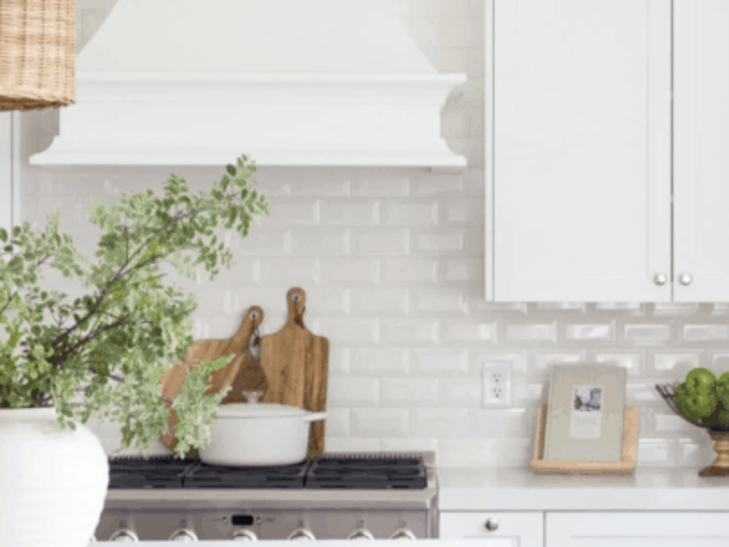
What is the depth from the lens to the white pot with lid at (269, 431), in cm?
422.3
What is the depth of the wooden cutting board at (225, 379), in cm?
462.5
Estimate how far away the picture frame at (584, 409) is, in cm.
456.6
